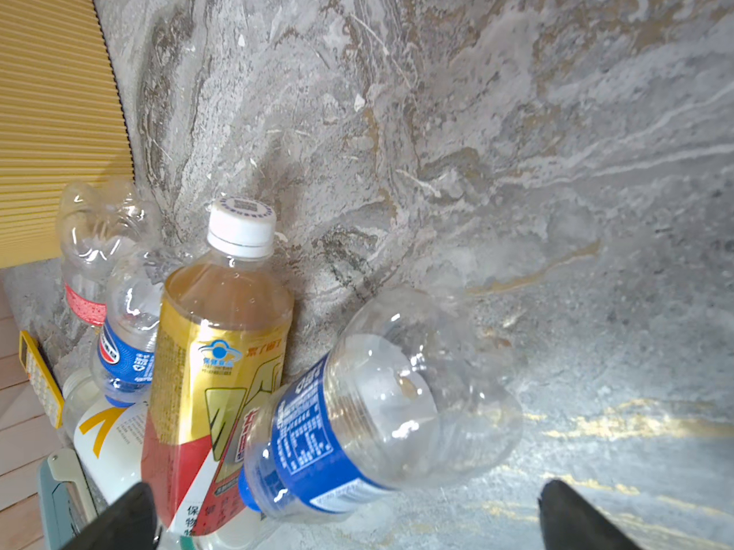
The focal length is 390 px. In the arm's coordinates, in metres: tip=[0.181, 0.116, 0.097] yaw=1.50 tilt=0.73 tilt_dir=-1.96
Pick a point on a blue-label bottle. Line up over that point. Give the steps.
Blue-label bottle: at (359, 416)
Where the gripper would land: (472, 373)
Error right in the image: about -0.024 m
Error up in the image: about -0.007 m
Image right, in the arm's axes = (cos(yaw), sin(yaw)) = (cos(1.50), sin(1.50)) = (0.071, 0.997)
Image up, in the arm's axes = (-sin(yaw), cos(yaw)) = (-0.997, 0.071)
Move = error right * image right + error up * image up = -0.024 * (0.071, 0.997) + (-0.007) * (-0.997, 0.071) = (0.005, -0.024) m
Target = tip + move = (0.181, 0.116) + (0.005, -0.024) = (0.186, 0.092) m
Distance to move = sqrt(0.005^2 + (-0.024)^2) = 0.025 m
Lined up already (within 0.02 m)? 0.025 >= 0.02, so no
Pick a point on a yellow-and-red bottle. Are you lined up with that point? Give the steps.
Yellow-and-red bottle: at (209, 361)
Where the gripper would land: (472, 373)
Error right in the image: about -0.101 m
Error up in the image: about -0.005 m (measured parallel to the ground, though from here the point appears above the landing spot)
Image right, in the arm's axes = (cos(yaw), sin(yaw)) = (cos(1.50), sin(1.50)) = (0.071, 0.997)
Image up, in the arm's axes = (-sin(yaw), cos(yaw)) = (-0.997, 0.071)
Move = error right * image right + error up * image up = -0.101 * (0.071, 0.997) + (-0.005) * (-0.997, 0.071) = (-0.002, -0.101) m
Target = tip + move = (0.181, 0.116) + (-0.002, -0.101) = (0.179, 0.015) m
Distance to move = sqrt((-0.002)^2 + (-0.101)^2) = 0.101 m
Lined up (within 0.02 m)? 0.101 >= 0.02, so no
